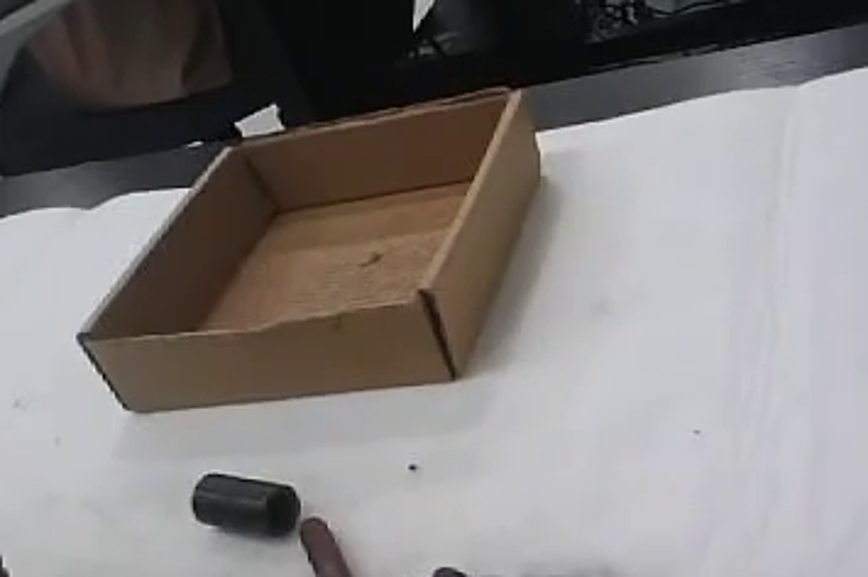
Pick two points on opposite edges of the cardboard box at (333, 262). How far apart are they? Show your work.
Actual size ≈ 17.5 cm
Opposite edges: (99, 309), (518, 226)
Apparent size = √((518 - 99)² + (309 - 226)²) = 427 px
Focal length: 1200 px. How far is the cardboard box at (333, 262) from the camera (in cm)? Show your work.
Distance = focal length × actual size / apparent size = 1200 × 17.5 / 427 = 49.2 cm
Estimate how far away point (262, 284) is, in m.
0.544
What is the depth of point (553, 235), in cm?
51.0
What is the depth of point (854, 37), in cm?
58.8
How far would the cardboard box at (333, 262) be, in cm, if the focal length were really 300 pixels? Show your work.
Distance = focal length × actual size / apparent size = 300 × 17.5 / 427 = 12.3 cm
